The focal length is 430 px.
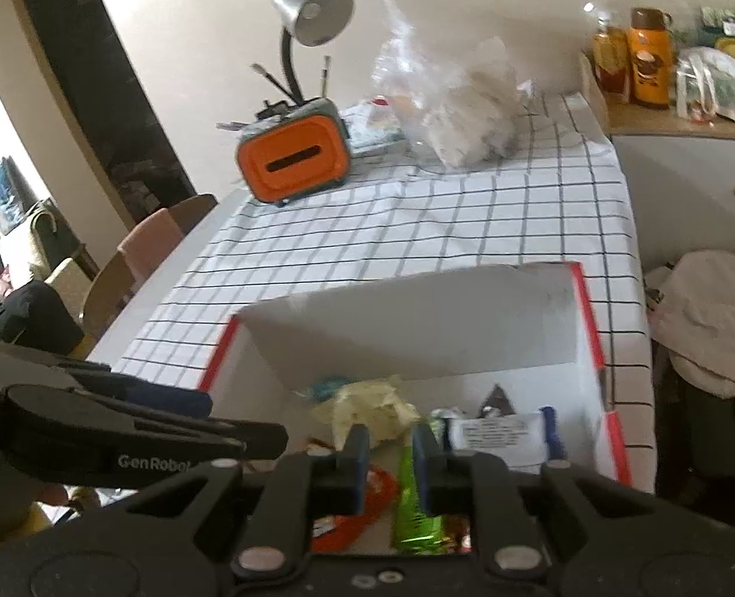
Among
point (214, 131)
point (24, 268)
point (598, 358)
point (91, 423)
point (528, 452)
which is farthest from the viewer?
point (24, 268)

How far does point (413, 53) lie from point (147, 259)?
0.735 m

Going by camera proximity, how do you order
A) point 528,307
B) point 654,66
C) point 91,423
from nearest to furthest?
point 91,423
point 528,307
point 654,66

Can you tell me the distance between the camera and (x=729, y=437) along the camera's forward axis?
0.459m

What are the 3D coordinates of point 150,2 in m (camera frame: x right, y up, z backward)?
(-0.670, 0.911, -0.968)

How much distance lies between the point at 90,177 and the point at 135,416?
2.459 metres

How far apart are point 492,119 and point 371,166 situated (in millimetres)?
259

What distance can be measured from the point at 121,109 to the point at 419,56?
327.1 cm

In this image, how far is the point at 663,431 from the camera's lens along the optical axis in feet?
1.877

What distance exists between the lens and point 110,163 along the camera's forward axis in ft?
10.219

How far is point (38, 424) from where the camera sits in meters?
0.094

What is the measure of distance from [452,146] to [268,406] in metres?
0.476

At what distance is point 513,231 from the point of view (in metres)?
0.504

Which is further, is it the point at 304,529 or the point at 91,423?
the point at 91,423

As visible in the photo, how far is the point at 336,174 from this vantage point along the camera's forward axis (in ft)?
2.436

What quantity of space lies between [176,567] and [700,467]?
68.0 centimetres

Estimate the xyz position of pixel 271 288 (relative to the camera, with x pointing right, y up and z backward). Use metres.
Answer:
(-0.131, 0.014, -0.582)

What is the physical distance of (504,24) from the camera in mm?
791

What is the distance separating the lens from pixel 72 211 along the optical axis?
1888 mm

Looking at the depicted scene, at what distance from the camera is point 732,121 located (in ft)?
1.709

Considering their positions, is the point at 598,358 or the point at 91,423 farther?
the point at 598,358

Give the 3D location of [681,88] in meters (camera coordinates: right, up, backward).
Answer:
(0.519, 0.372, -0.528)

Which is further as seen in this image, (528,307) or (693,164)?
(693,164)
